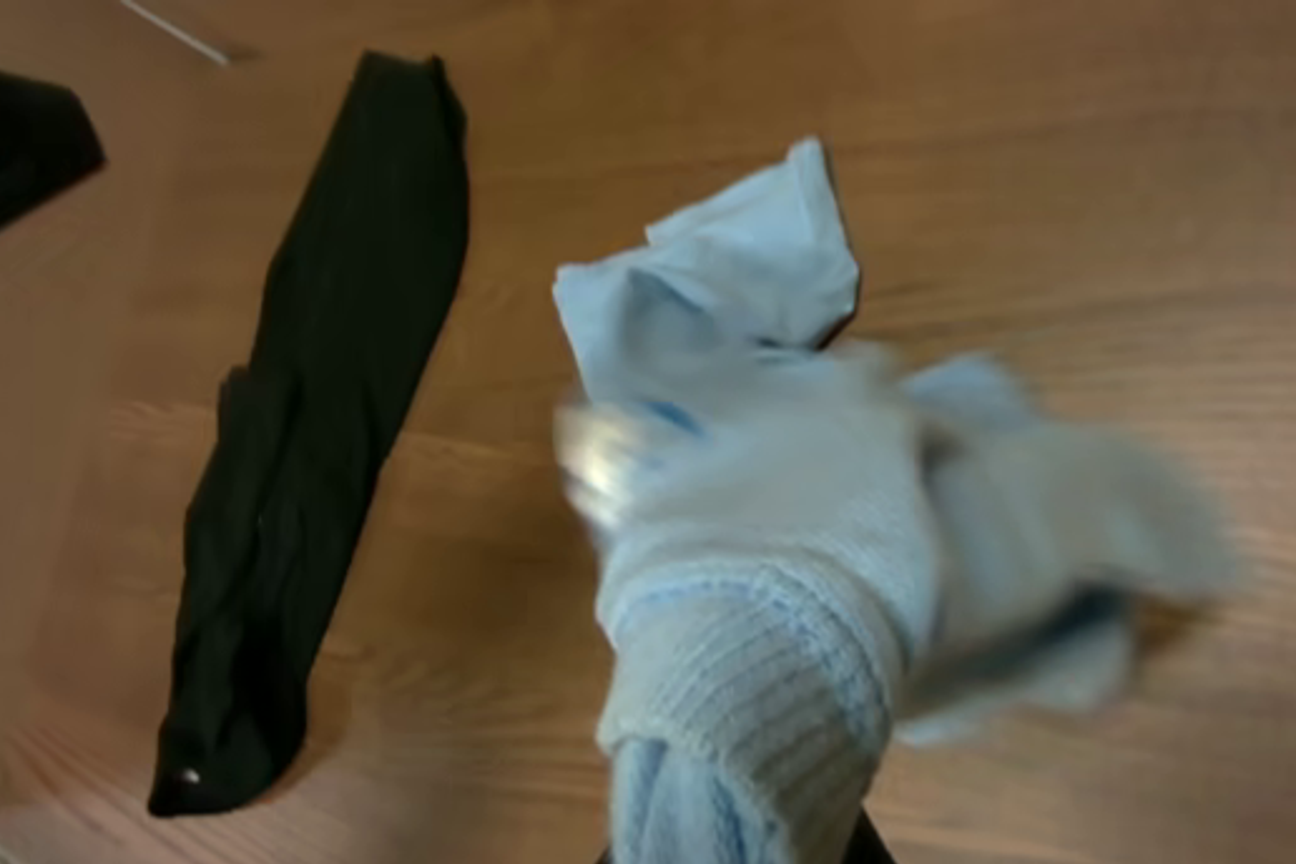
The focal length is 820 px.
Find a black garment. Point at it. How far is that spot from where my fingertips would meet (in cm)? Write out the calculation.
Where the fingertips would meet: pixel (744, 747), depth: about 9.5 cm
Black garment: pixel (365, 267), depth: about 67.9 cm
Ahead = object depth - fingertip depth = 67.9 - 9.5 = 58.4 cm
Right of the fingertips: about -31.9 cm
Down from the fingertips: about -18.7 cm
Total distance = sqrt(ahead^2 + right^2 + down^2) = sqrt(58.4^2 + (-31.9)^2 + (-18.7)^2) = 69.1 cm
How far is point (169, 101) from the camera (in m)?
0.870
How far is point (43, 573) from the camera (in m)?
0.822
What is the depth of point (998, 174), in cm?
46.6
